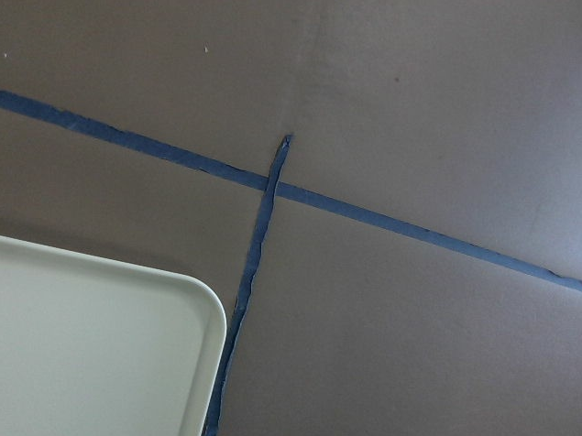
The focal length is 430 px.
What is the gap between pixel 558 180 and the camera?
0.407 m

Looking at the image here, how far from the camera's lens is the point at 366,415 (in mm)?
318

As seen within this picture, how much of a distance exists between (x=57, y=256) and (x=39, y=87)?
9.5 centimetres

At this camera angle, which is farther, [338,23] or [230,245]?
[338,23]

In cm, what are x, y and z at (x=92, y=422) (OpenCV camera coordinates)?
(-11.4, 11.7, 24.2)

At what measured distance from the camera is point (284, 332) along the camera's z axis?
0.293 m

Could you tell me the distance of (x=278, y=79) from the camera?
29.4cm

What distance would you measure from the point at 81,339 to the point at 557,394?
41.9 centimetres

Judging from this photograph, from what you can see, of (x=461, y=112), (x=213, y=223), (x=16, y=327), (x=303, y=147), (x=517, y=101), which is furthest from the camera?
(x=517, y=101)

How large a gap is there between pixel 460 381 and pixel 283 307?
176mm

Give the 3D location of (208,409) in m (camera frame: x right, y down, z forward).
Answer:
(-0.052, 0.122, 0.269)

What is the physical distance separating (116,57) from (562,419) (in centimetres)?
48.8

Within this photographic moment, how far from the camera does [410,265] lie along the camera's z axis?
1.103 ft

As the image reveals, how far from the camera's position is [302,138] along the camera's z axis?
301 mm

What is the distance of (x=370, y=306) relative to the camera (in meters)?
0.321

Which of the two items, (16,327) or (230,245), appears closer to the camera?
(16,327)

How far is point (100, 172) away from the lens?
0.816ft

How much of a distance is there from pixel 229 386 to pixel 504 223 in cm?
27.1

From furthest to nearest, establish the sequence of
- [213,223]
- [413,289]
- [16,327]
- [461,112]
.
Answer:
1. [461,112]
2. [413,289]
3. [213,223]
4. [16,327]

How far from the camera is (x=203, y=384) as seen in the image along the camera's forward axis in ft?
0.869

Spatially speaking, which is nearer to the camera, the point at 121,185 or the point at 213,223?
the point at 121,185

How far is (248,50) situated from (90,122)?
11.1 cm

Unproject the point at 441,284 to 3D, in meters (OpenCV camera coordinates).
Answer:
(0.123, 0.054, 0.348)
